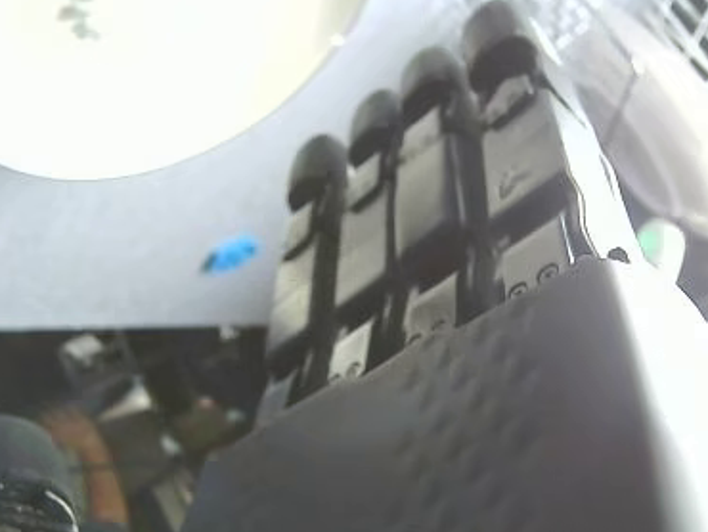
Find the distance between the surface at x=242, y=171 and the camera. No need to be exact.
around 0.45 m
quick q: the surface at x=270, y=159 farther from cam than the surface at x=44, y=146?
yep
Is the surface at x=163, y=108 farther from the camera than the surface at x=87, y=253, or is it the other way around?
the surface at x=87, y=253
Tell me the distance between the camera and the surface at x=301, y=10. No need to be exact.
around 0.29 m
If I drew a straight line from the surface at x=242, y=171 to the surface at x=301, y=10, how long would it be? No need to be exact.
around 0.17 m
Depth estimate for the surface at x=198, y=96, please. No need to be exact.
around 0.31 m
